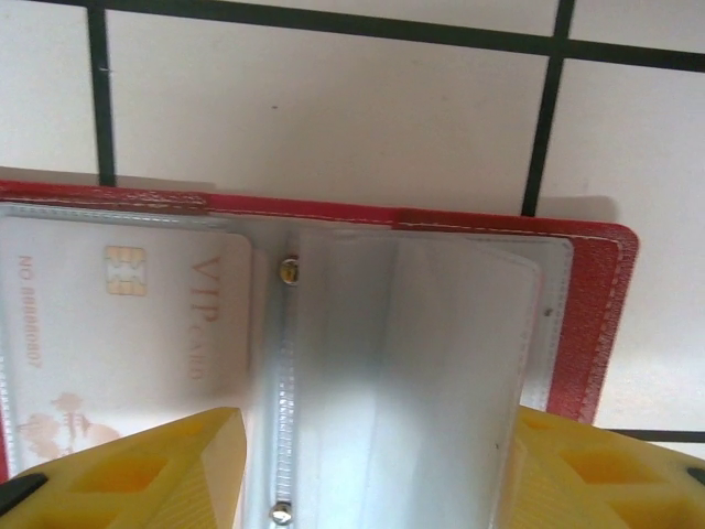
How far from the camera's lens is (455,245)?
0.098 m

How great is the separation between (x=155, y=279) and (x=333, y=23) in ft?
0.224

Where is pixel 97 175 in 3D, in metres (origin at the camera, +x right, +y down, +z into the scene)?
(-0.058, -0.021, 0.098)

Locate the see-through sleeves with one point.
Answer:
(408, 364)

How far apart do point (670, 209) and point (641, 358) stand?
41 mm

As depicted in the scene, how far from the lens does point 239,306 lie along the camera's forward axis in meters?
0.101

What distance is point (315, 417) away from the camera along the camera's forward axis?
0.109 meters

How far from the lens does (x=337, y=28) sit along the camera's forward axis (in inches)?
3.65

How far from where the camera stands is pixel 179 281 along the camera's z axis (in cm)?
9.9

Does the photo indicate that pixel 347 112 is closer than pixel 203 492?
No

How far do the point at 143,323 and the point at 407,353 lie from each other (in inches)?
2.43

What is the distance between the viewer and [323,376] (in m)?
0.106

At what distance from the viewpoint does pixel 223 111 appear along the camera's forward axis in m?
0.096

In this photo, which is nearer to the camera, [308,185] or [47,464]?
[47,464]

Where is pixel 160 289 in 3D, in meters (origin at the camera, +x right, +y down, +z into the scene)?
(-0.044, 0.005, 0.099)

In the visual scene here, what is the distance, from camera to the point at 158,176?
0.323ft

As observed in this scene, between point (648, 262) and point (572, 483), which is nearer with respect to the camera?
point (572, 483)

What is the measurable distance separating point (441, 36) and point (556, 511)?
92mm
